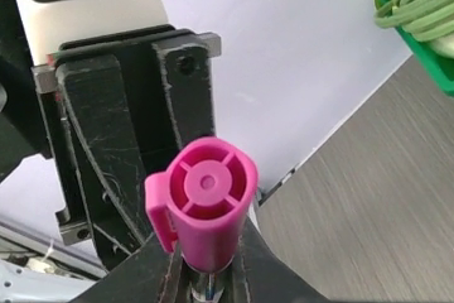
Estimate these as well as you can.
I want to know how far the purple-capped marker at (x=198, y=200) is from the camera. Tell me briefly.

The z-distance from the camera to the purple-capped marker at (x=198, y=200) is 7.9 cm.

